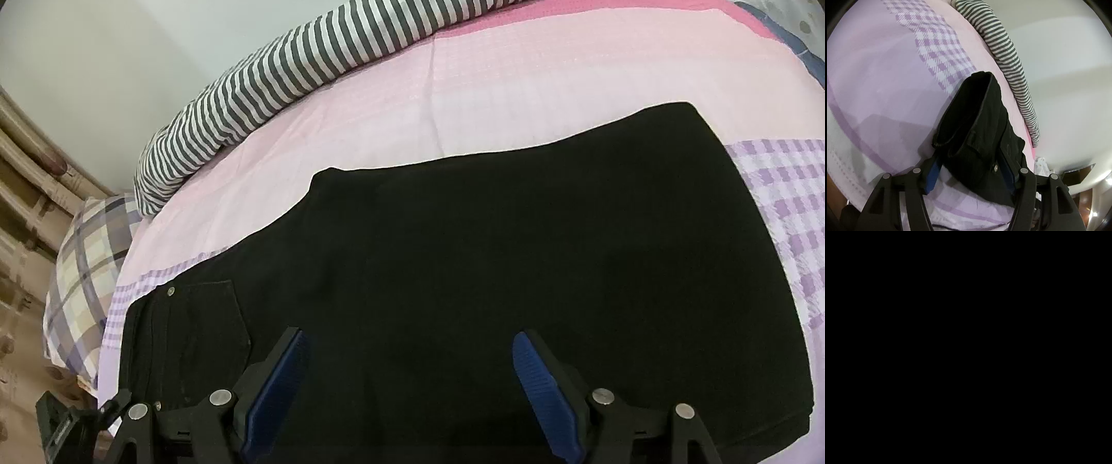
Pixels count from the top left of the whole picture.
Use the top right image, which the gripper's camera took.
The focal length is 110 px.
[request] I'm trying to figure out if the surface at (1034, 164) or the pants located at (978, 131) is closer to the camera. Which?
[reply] the pants located at (978, 131)
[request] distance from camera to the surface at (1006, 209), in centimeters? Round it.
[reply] 21 cm
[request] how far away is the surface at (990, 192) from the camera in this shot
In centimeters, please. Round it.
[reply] 13 cm
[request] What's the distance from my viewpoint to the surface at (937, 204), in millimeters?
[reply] 89 mm
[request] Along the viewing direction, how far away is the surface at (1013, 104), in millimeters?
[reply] 444 mm
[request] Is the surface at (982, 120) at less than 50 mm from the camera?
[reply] no
